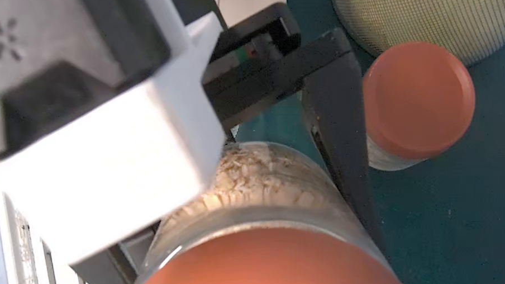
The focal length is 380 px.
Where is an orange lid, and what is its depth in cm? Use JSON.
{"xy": [419, 85], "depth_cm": 28.3}
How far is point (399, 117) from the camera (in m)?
0.281
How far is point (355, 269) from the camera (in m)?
0.078
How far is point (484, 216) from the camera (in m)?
0.368
